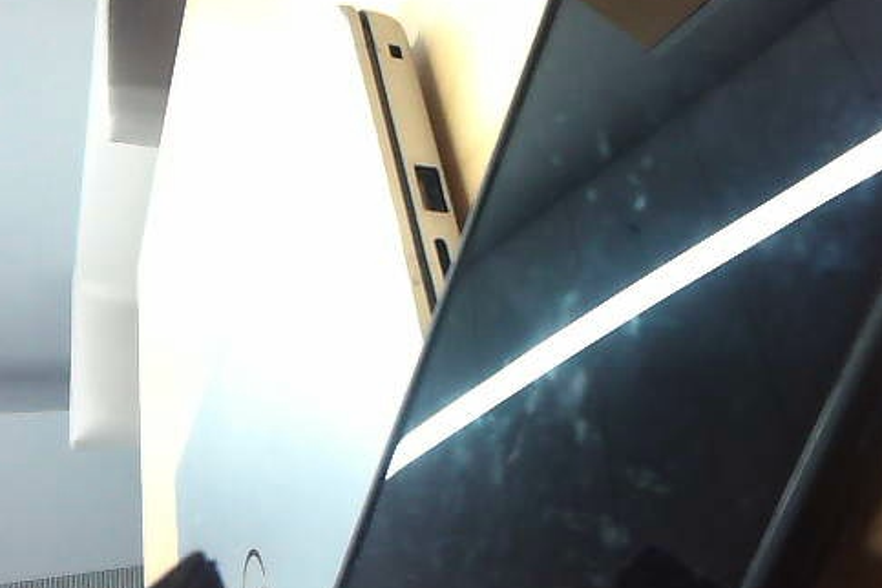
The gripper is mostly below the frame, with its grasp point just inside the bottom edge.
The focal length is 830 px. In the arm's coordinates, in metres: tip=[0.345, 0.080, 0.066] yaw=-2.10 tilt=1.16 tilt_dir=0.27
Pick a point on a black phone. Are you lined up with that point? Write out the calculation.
Black phone: pixel (749, 117)
Going straight down, the gripper lands at: (600, 571)
Offset right in the picture ≈ 0.021 m
Offset up in the picture ≈ 0.055 m
Picture right, in the arm's axes = (cos(yaw), sin(yaw)) = (cos(-2.10), sin(-2.10)) = (-0.505, -0.863)
Picture up, in the arm's axes = (-sin(yaw), cos(yaw)) = (0.863, -0.505)
Move = offset right × picture right + offset up × picture up = 0.021 × (-0.505, -0.863) + 0.055 × (0.863, -0.505) = (0.037, -0.046) m
New position = tip + move = (0.345, 0.080) + (0.037, -0.046) = (0.382, 0.034) m
Length of the move = √(0.037² + (-0.046)²) = 0.059 m
Lined up (within 0.02 m)? 0.059 ≥ 0.02, so no
